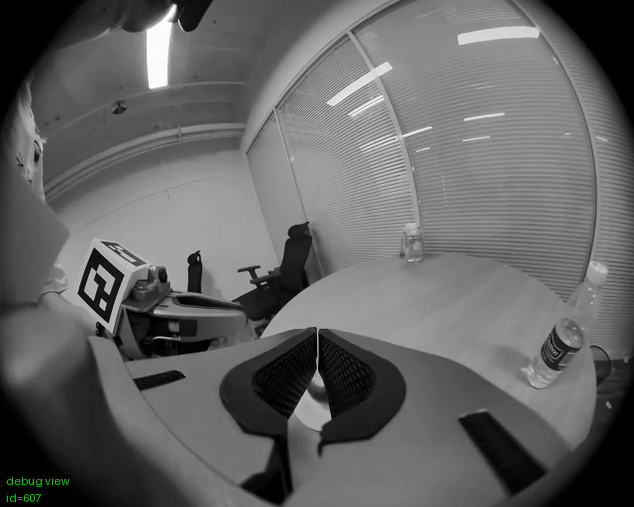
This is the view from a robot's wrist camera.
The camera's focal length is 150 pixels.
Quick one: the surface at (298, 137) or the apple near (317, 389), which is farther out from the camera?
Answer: surface at (298, 137)
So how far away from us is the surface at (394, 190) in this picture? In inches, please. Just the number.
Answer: 32.2
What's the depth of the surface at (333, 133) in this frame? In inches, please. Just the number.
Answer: 37.0
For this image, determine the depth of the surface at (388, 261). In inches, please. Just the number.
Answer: 28.7
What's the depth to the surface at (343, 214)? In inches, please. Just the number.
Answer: 46.0
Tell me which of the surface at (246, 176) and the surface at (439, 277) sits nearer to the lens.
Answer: surface at (439, 277)
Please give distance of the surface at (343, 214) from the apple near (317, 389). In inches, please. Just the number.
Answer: 44.4
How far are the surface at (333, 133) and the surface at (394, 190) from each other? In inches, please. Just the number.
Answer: 25.1
